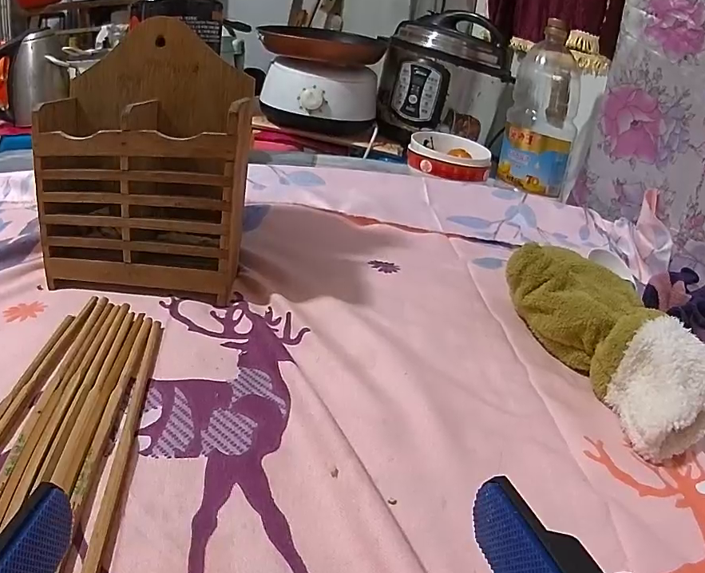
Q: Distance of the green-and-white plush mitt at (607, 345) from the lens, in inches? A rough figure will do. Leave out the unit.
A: 11
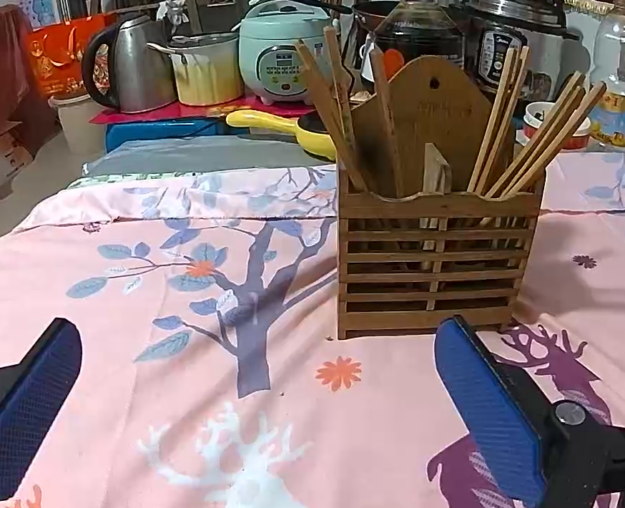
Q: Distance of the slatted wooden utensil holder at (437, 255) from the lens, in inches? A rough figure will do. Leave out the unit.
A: 12
